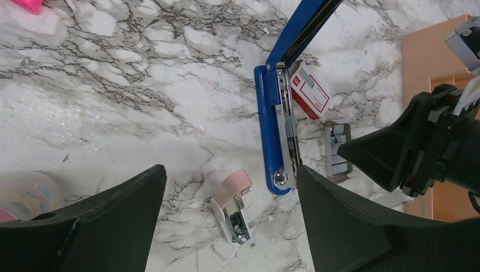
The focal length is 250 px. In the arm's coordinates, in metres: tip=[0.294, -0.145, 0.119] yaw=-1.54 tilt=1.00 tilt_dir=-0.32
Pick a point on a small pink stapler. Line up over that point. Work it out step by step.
Small pink stapler: pixel (227, 203)
Going straight down, the gripper lands at: (182, 161)
Offset right in the image ≈ 0.031 m
Offset up in the image ≈ -0.037 m
Image right, in the arm's axes = (cos(yaw), sin(yaw)) = (cos(-1.54), sin(-1.54)) = (0.031, -1.000)
Image up, in the arm's axes = (-sin(yaw), cos(yaw)) = (1.000, 0.031)
Move = offset right * image right + offset up * image up = 0.031 * (0.031, -1.000) + (-0.037) * (1.000, 0.031) = (-0.036, -0.032) m
New position = tip + move = (0.294, -0.145) + (-0.036, -0.032) = (0.258, -0.177) m
Distance to move = sqrt((-0.036)^2 + (-0.032)^2) = 0.048 m
Lined up to begin with (within 0.02 m)? 0.048 >= 0.02, so no
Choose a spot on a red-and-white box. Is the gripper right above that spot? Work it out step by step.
Red-and-white box: pixel (311, 93)
Going straight down, the gripper lands at: (182, 161)
Offset right in the image ≈ 0.153 m
Offset up in the image ≈ 0.079 m
Image right, in the arm's axes = (cos(yaw), sin(yaw)) = (cos(-1.54), sin(-1.54)) = (0.031, -1.000)
Image up, in the arm's axes = (-sin(yaw), cos(yaw)) = (1.000, 0.031)
Move = offset right * image right + offset up * image up = 0.153 * (0.031, -1.000) + 0.079 * (1.000, 0.031) = (0.084, -0.151) m
New position = tip + move = (0.294, -0.145) + (0.084, -0.151) = (0.378, -0.296) m
Distance to move = sqrt(0.084^2 + (-0.151)^2) = 0.173 m
Lined up (within 0.02 m)? 0.173 >= 0.02, so no
